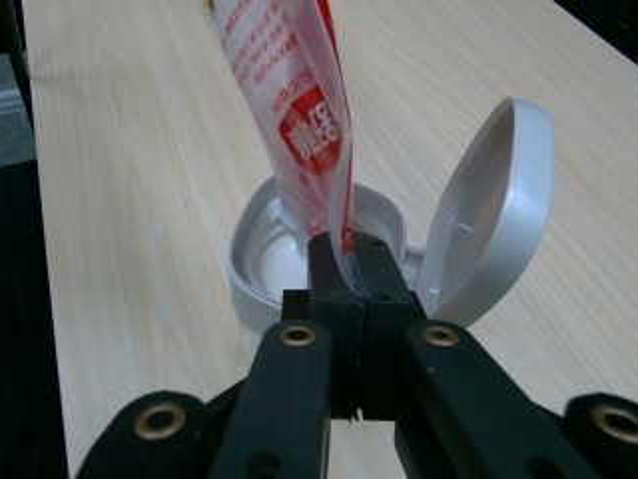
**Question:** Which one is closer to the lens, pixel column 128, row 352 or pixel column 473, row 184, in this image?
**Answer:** pixel column 473, row 184

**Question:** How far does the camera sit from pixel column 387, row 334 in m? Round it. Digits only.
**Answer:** 0.08

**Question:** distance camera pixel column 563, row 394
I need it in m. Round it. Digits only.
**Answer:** 0.27

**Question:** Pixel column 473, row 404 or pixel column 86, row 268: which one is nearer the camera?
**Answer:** pixel column 473, row 404

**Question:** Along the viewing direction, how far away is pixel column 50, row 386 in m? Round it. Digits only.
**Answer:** 0.35

